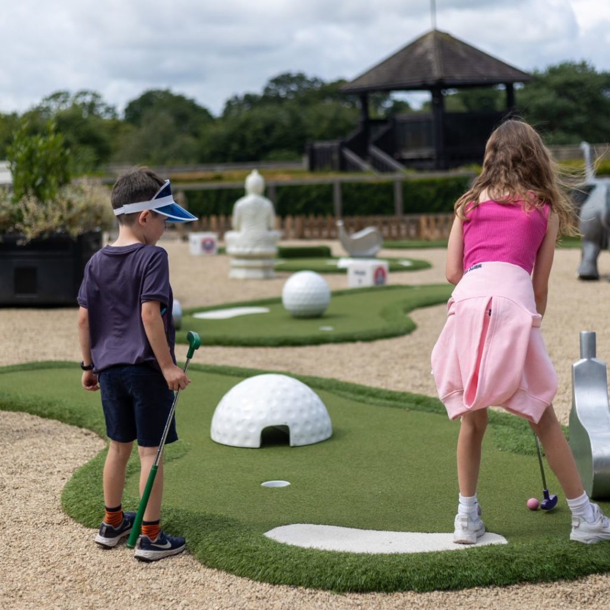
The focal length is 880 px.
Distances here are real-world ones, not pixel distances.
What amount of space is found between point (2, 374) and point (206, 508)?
12.3ft

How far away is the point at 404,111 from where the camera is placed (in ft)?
242

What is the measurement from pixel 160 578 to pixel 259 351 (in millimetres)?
5186

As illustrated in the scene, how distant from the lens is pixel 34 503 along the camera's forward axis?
3.97 m

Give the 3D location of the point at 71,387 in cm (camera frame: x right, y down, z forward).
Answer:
(-171, 60, 643)

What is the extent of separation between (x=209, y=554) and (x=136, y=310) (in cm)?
94

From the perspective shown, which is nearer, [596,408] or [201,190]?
[596,408]

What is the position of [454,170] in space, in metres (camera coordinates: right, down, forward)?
(4.64, -4.18, 27.39)

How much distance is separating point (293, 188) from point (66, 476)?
23126mm

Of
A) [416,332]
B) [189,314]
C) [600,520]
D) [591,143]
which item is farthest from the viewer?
[591,143]

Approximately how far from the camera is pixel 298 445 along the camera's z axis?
4.83 meters

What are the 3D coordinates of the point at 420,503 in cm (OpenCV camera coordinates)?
(50, 86, 381)

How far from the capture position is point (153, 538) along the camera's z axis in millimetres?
3285

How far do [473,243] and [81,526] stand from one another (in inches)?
77.4

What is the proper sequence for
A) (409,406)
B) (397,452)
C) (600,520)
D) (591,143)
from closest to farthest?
(600,520)
(397,452)
(409,406)
(591,143)

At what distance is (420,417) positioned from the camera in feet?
18.1

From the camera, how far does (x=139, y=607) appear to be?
2.87 m

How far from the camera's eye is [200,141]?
53656 millimetres

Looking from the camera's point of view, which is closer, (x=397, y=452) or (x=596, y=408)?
(x=596, y=408)

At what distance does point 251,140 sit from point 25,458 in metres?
47.7

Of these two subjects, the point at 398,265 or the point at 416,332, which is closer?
the point at 416,332

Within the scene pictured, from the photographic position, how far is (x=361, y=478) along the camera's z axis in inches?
167

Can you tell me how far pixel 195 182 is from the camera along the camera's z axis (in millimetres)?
32781
